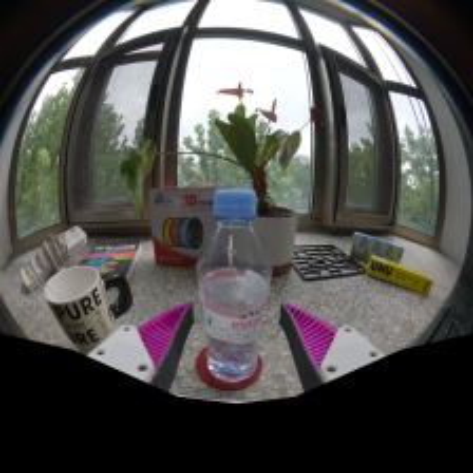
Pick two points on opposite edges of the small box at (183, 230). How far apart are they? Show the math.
Actual span ≈ 20.0 cm
Edge pixels: (183, 188), (183, 265)
Span in the image = 265 − 188 = 77 px
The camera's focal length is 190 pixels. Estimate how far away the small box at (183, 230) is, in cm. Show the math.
Depth = focal length × actual span ÷ span in the image = 190 × 20.0 ÷ 77 = 49.4 cm
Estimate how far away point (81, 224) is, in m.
0.633
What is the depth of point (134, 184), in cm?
37.3
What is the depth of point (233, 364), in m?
0.158
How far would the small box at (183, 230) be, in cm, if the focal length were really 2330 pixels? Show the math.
Depth = focal length × actual span ÷ span in the image = 2330 × 20.0 ÷ 77 = 605.2 cm
